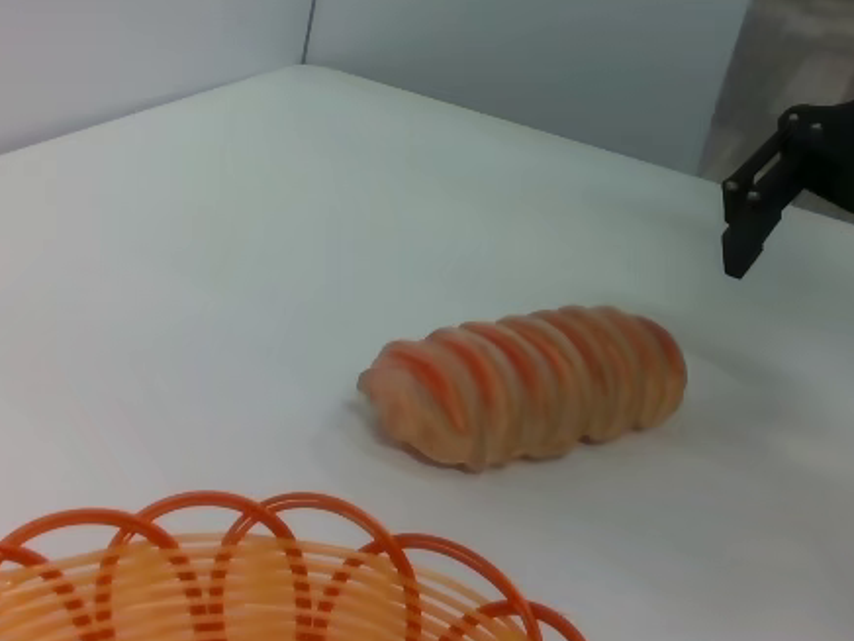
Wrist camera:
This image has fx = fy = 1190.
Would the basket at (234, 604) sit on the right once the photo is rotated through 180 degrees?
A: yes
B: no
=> A
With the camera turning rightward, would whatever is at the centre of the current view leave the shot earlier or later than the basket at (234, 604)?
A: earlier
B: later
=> B
